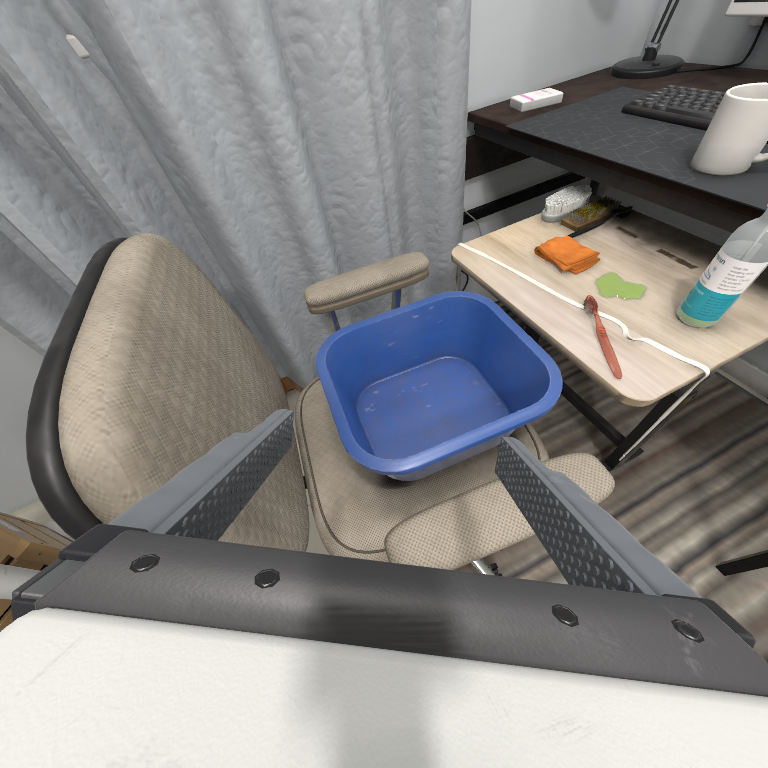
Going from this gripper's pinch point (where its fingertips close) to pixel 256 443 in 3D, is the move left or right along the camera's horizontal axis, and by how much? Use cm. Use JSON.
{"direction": "left", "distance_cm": 6.5}

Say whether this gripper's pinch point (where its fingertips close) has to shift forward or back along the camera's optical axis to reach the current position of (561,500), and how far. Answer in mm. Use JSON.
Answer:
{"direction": "back", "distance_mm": 73}

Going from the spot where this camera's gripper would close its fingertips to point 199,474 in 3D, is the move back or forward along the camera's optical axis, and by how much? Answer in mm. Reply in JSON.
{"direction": "back", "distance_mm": 89}

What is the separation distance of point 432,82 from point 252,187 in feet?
1.56

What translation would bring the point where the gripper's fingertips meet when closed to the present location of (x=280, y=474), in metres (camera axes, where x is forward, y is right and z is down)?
(0.250, -0.151, 0.090)

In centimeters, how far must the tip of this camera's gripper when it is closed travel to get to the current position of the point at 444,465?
38.7

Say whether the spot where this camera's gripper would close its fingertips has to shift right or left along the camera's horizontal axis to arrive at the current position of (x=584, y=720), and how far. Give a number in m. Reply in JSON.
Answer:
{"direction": "right", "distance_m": 0.021}

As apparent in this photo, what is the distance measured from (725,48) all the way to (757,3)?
0.23 metres

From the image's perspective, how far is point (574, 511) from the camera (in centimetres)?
12.4

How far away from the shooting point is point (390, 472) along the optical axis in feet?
1.45

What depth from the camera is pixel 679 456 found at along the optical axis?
0.98m

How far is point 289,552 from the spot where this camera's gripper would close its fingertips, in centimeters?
13.7

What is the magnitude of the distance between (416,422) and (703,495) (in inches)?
35.43

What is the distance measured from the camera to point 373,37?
62.4cm

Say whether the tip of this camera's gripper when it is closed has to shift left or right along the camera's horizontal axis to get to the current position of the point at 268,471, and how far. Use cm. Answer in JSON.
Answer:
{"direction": "left", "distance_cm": 6.6}

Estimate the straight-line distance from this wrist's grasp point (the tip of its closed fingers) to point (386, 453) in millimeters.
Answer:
423

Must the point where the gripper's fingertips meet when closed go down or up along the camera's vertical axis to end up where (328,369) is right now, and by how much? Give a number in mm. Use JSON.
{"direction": "up", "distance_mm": 62}

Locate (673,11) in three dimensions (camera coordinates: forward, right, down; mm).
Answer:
(819, 726, -934)

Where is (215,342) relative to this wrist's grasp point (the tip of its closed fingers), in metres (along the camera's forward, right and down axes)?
(0.225, -0.229, -0.091)

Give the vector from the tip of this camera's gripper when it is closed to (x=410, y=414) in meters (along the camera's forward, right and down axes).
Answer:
(0.459, 0.047, 0.026)
